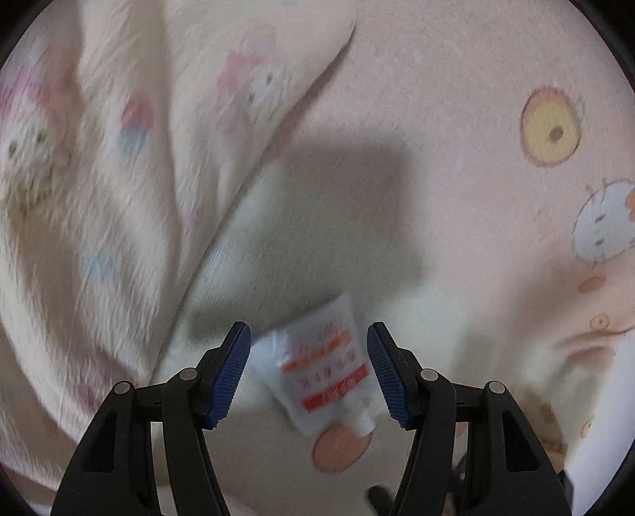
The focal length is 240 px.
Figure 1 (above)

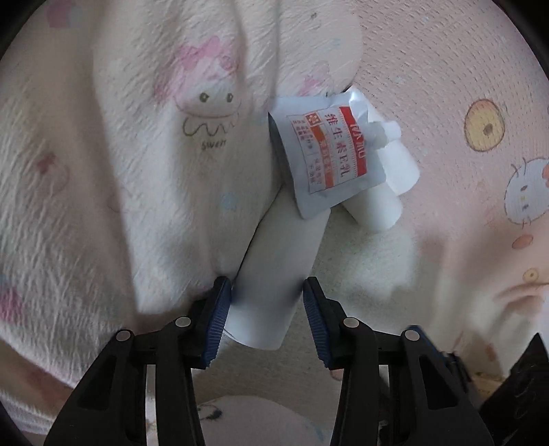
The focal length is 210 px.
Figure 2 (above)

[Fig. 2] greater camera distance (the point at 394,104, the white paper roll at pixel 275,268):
The point at 394,104
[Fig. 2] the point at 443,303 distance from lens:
9.6 inches
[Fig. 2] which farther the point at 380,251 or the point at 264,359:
The point at 380,251
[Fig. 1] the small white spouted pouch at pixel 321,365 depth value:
5.9 inches
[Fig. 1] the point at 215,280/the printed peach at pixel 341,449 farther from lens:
The printed peach at pixel 341,449
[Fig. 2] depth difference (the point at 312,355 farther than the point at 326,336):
3.5 inches
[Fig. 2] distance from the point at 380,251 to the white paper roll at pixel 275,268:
5.3 inches
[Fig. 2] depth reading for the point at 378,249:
7.7 inches
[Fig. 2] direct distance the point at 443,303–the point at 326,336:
12.7 inches
